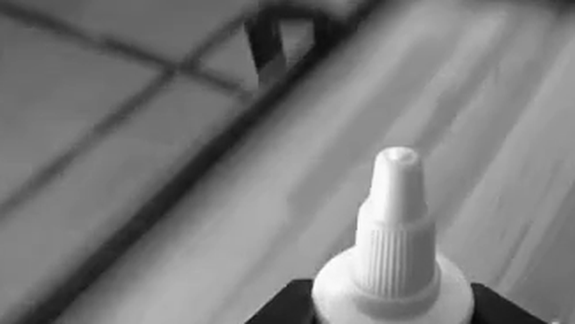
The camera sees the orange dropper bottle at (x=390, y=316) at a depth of 0.08 m.
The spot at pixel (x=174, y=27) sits 2.53 m from the camera.
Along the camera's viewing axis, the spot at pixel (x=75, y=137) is 2.09 m out.
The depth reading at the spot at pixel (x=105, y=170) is 1.92 m.
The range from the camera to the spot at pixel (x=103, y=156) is 1.98 m.
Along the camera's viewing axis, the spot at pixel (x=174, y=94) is 2.16 m out.
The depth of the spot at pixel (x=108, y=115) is 2.14 m.
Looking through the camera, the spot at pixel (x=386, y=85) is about 0.50 m away.
